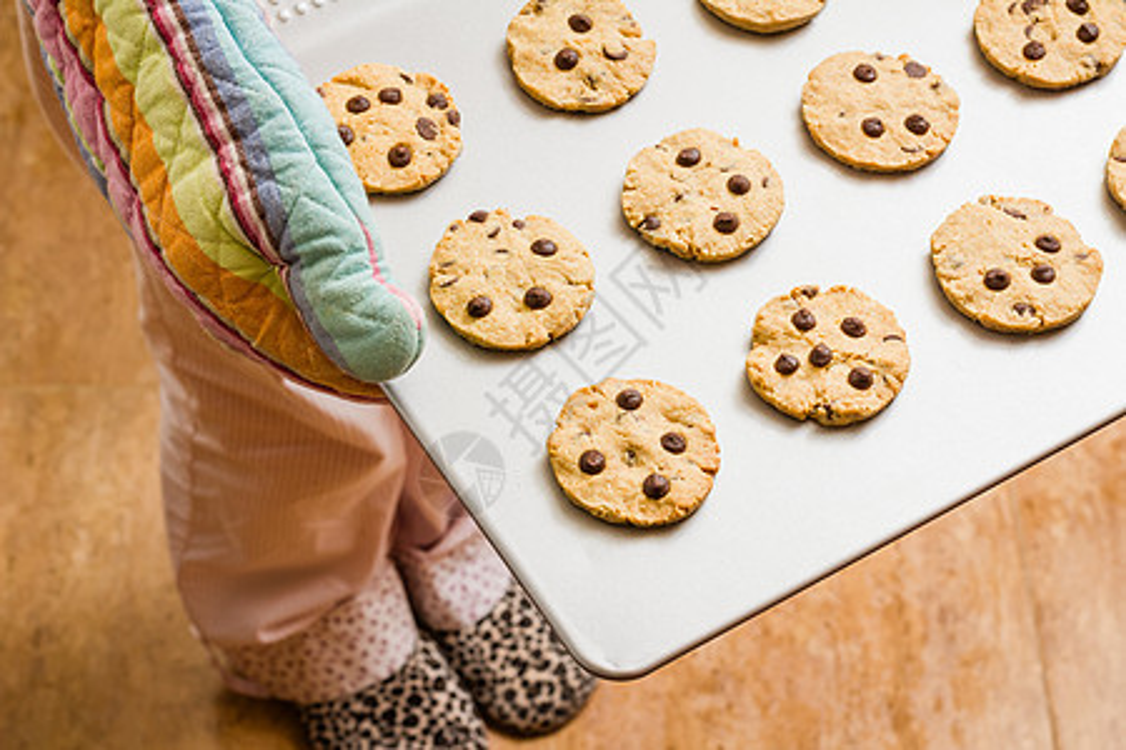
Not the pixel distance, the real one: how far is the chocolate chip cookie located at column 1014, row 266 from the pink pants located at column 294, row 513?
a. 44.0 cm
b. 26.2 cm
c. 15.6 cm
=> a
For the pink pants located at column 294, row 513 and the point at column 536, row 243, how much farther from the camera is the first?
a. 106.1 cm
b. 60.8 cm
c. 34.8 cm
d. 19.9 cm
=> d
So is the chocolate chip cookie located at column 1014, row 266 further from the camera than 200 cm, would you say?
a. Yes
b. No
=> b
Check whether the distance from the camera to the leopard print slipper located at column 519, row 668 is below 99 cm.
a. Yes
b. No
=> b
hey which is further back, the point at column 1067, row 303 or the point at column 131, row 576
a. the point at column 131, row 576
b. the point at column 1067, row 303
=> a
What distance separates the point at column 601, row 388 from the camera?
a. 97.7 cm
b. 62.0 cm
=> a
